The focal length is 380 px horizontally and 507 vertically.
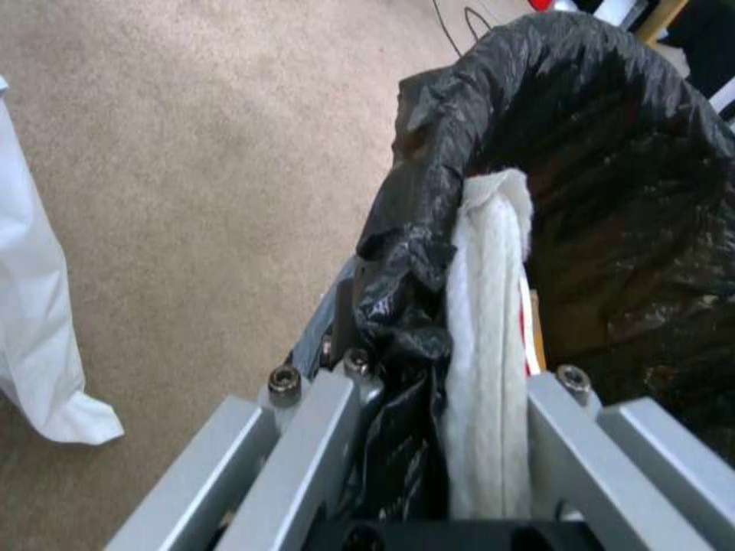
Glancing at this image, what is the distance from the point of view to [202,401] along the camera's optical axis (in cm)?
44.7

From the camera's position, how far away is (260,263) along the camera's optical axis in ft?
1.882

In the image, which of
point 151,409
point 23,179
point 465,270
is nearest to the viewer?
point 465,270

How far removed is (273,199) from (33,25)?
1.279ft

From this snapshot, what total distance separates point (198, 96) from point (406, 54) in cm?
75.3

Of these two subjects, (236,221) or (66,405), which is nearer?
(66,405)

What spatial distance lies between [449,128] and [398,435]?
0.078m

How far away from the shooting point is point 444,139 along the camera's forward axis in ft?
0.404

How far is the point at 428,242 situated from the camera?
0.353ft

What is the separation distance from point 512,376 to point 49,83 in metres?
0.684

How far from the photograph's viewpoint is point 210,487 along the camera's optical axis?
0.067m

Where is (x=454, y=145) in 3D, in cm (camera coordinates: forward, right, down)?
(12.3, 2.8, -3.2)

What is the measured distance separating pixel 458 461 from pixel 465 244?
46mm

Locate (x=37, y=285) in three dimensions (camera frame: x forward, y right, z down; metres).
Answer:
(0.290, -0.264, 0.006)

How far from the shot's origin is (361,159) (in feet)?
2.707

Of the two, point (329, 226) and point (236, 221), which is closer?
point (236, 221)

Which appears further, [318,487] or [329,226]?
[329,226]

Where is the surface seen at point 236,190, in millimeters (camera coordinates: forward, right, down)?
(609, -219, -104)

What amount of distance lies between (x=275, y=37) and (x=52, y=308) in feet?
2.290

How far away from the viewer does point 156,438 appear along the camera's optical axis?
0.405m

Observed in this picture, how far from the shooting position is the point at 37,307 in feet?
0.956

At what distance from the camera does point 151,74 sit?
2.029 ft

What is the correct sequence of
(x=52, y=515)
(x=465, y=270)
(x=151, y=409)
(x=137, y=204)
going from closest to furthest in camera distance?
1. (x=465, y=270)
2. (x=52, y=515)
3. (x=151, y=409)
4. (x=137, y=204)
